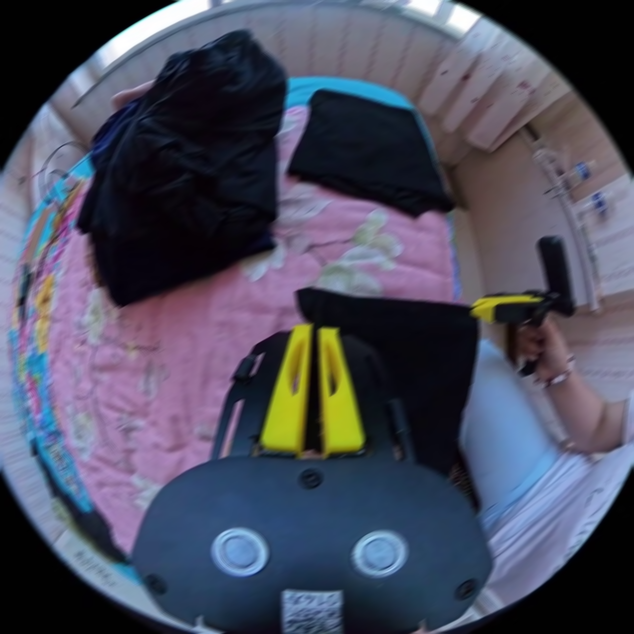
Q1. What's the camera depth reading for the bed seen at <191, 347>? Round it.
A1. In this image, the depth of the bed seen at <191, 347> is roughly 0.21 m.

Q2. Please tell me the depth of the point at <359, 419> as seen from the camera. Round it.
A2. The camera is separated from the point at <359, 419> by 0.07 m.

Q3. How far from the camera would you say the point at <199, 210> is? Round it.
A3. The point at <199, 210> is at a depth of 0.16 m.

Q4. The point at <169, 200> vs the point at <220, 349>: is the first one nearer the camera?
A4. yes

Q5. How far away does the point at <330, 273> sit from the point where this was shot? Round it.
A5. The scene depth at the point at <330, 273> is 0.23 m.

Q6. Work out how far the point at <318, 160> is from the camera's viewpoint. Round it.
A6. The point at <318, 160> sits 0.24 m from the camera.

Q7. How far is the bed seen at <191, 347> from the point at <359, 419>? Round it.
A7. A string stretched from the bed seen at <191, 347> to the point at <359, 419> would measure 0.22 m.

